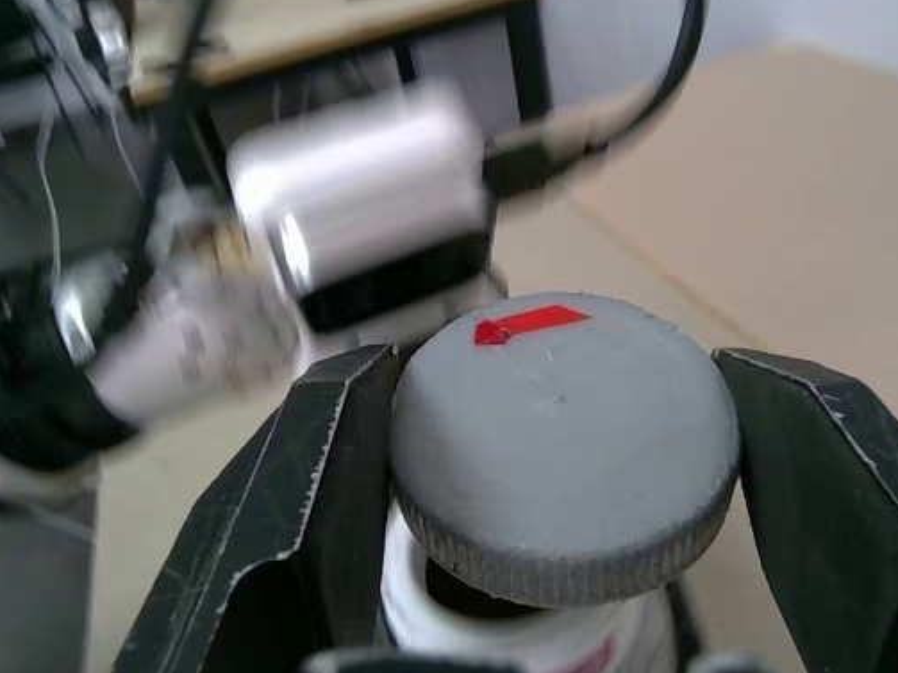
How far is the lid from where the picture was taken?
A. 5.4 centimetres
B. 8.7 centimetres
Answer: B
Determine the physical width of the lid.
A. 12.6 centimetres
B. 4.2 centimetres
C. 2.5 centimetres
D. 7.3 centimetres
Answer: B
